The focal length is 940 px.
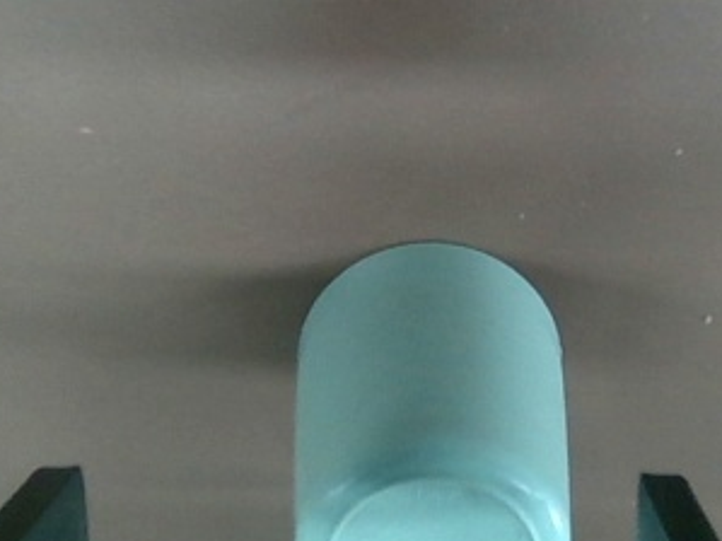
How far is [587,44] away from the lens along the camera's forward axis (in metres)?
0.230

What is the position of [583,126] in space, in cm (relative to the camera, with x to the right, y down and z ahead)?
(5.8, -3.8, 23.9)

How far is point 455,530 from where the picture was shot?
182mm

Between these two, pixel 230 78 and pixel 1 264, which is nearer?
pixel 230 78

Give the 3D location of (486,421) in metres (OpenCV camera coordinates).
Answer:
(0.026, 0.030, 0.192)

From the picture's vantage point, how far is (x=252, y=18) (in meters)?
0.234

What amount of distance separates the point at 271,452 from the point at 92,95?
4.53 inches

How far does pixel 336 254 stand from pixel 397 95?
4.8 cm

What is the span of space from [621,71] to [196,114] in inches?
4.37

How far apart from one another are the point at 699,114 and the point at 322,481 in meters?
0.133

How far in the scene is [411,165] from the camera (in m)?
0.247

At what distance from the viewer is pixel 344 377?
0.217m

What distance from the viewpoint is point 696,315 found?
258mm

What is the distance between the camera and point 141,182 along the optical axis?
25.4 centimetres

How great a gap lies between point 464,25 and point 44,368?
0.154 m

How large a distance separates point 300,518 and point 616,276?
11.2 centimetres

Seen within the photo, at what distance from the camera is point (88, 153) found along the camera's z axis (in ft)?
0.827

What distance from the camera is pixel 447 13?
23.0 centimetres

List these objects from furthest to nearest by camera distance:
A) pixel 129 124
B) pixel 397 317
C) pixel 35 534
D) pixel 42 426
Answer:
pixel 42 426 → pixel 129 124 → pixel 397 317 → pixel 35 534

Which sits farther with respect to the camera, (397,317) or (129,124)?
(129,124)

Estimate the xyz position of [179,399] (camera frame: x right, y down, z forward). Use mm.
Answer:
(-52, 36, 280)

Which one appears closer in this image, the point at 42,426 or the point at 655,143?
the point at 655,143

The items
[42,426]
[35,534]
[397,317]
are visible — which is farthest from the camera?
[42,426]
